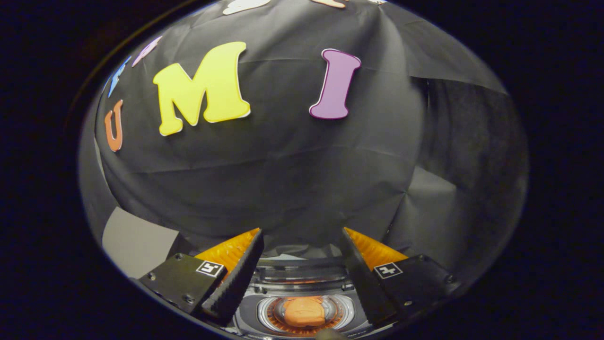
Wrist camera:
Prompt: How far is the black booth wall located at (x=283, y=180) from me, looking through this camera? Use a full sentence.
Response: The black booth wall located at (x=283, y=180) lies at roughly 56.0 centimeters from the camera.

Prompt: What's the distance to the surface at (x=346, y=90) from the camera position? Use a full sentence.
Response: The distance from the camera to the surface at (x=346, y=90) is 39.7 centimeters.

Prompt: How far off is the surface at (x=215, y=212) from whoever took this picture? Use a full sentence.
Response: The estimated depth of the surface at (x=215, y=212) from the camera is 56.9 centimeters.

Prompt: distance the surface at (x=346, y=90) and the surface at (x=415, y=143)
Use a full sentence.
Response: The straight-line distance between the surface at (x=346, y=90) and the surface at (x=415, y=143) is 32.8 centimeters.

